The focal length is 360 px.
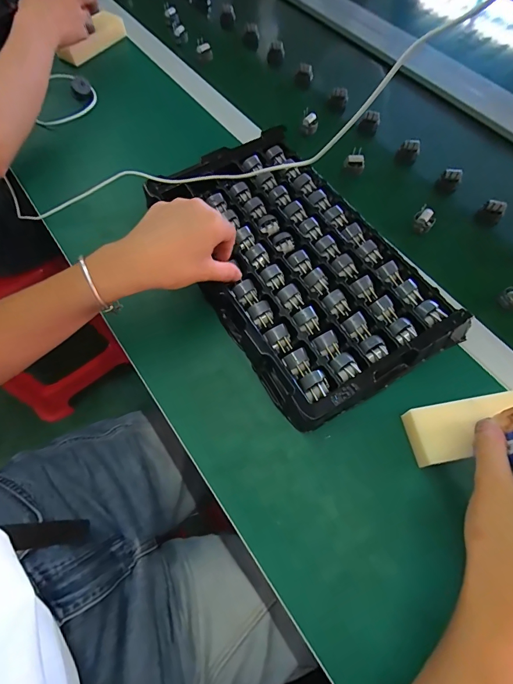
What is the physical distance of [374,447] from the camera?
0.344 meters

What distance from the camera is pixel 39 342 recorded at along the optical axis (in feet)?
1.144

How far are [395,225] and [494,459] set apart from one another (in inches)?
12.38

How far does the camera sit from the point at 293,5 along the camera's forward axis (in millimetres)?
1291

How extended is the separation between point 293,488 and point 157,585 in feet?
0.722

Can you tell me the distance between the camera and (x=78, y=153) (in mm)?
563

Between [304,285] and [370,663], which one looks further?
[304,285]

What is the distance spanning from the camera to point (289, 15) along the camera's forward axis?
1348mm

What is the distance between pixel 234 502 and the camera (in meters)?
0.330

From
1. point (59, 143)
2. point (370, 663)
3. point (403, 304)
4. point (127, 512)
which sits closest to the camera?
point (370, 663)

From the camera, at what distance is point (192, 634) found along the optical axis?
0.386 metres

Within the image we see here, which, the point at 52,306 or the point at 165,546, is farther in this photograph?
the point at 165,546

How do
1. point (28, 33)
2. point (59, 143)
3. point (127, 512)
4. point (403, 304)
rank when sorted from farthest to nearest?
point (59, 143) → point (28, 33) → point (127, 512) → point (403, 304)

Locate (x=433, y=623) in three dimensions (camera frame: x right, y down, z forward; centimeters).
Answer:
(13.7, 21.7, 27.8)

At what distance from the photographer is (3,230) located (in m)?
0.610

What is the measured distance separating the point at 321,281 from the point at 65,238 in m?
0.348

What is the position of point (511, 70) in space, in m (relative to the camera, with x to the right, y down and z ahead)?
(1.018, -1.085, 1.438)

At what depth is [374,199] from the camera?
1.597 ft

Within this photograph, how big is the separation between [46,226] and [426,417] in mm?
507

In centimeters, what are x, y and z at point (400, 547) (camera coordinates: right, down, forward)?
(12.3, 17.5, 30.7)

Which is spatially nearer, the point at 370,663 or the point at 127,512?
the point at 370,663

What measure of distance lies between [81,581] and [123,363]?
756 mm

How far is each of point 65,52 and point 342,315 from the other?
24.02 inches
